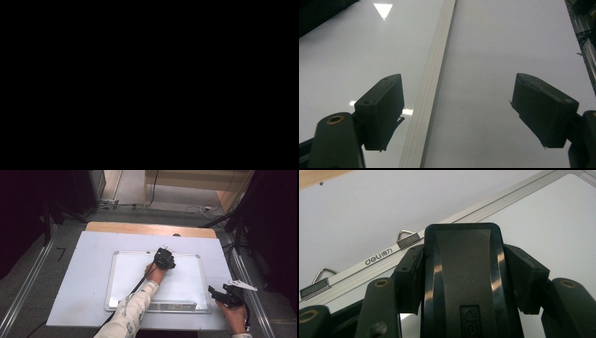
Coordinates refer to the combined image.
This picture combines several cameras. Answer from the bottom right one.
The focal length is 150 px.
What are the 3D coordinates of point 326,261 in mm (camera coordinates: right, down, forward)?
(-107, 6, 134)

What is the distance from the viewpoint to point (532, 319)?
9.7 centimetres

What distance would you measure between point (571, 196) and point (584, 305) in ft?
0.513

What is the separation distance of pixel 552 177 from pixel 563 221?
6.0 centimetres

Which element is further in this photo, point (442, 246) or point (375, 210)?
point (375, 210)

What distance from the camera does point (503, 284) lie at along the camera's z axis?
0.080 meters

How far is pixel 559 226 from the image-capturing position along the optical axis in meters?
0.143

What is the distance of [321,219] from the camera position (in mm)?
156

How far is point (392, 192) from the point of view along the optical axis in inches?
6.74

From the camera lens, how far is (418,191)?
170mm

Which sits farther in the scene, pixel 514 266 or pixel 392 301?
pixel 514 266

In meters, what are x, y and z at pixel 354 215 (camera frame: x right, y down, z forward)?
(-0.097, -0.041, 0.157)

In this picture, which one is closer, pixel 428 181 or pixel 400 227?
pixel 400 227

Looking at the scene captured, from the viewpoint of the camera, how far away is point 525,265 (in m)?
0.073

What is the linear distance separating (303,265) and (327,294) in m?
0.052

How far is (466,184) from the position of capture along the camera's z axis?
0.174m

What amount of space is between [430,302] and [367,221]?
11.9 centimetres
